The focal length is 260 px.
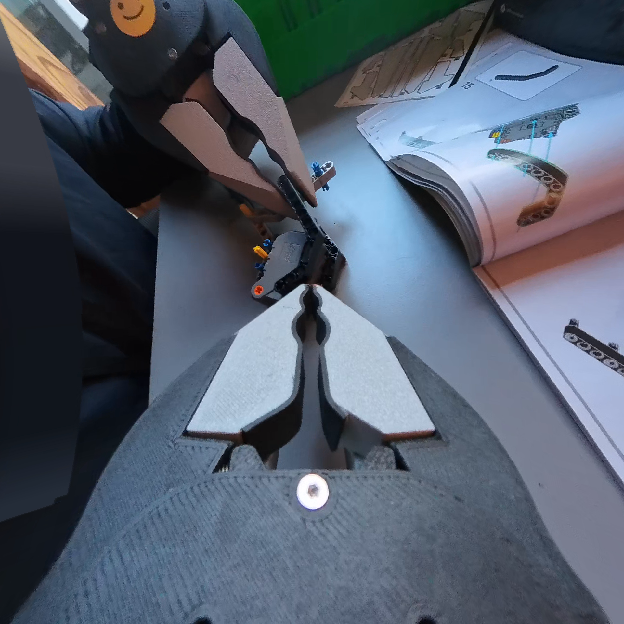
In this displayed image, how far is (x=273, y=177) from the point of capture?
256 millimetres

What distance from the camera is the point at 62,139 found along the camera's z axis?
279mm

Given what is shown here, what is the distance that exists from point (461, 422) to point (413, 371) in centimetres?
1.9

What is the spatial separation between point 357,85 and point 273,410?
0.32m

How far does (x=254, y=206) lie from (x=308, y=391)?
14.0 centimetres

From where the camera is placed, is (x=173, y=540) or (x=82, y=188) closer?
(x=173, y=540)

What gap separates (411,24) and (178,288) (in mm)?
330

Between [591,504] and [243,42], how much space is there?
277mm

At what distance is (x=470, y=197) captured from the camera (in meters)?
0.12

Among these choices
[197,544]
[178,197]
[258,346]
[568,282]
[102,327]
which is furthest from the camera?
[178,197]

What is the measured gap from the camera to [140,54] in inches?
5.91

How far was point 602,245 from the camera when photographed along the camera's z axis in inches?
5.06

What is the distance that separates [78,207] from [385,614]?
32.6 centimetres

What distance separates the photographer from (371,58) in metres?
0.26

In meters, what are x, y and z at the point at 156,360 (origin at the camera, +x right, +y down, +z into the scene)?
(-0.134, 0.042, 0.226)

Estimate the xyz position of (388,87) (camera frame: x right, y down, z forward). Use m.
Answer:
(0.070, -0.204, 0.238)

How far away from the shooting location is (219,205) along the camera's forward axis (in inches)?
10.85

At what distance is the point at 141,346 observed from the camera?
247mm

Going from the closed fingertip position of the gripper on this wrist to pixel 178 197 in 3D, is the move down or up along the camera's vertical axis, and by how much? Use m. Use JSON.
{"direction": "up", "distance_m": 0.125}

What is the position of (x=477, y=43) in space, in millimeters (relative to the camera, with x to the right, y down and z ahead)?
(135, -219, 213)

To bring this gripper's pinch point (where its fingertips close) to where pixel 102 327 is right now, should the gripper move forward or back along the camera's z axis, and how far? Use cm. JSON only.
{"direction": "forward", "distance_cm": 6.9}

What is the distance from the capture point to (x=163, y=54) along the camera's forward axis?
0.15 meters

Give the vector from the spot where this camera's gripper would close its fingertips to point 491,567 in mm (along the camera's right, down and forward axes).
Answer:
(29, 54, -112)

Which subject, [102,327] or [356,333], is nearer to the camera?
[356,333]

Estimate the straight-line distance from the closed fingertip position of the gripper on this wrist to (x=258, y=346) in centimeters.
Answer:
7.0

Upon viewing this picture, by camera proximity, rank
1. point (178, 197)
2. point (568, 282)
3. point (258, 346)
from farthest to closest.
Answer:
point (178, 197) > point (568, 282) > point (258, 346)

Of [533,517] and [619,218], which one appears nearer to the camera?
[533,517]
